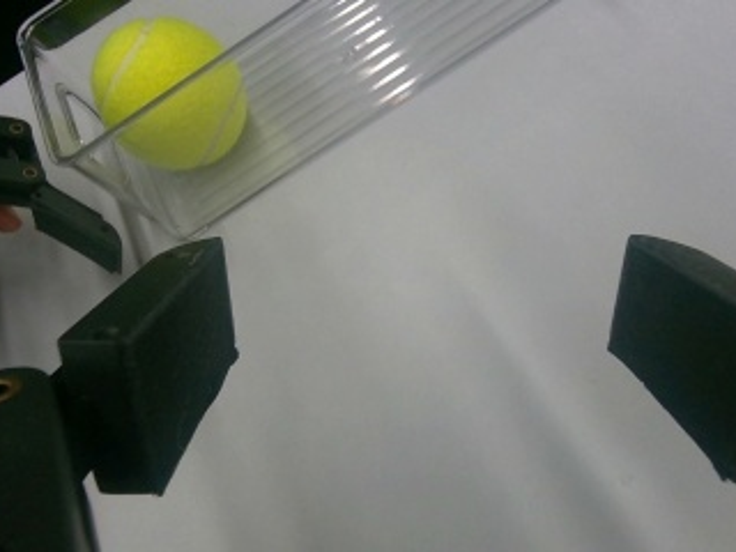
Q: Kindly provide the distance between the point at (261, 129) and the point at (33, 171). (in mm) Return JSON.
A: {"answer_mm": 105}
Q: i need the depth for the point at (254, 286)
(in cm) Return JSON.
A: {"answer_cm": 23.3}
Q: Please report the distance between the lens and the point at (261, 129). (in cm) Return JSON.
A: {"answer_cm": 26.6}
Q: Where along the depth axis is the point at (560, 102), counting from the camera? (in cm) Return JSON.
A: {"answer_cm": 22.2}
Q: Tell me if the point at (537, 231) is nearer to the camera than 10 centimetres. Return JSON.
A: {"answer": false}
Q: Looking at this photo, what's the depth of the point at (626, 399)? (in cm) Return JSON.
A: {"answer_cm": 16.9}
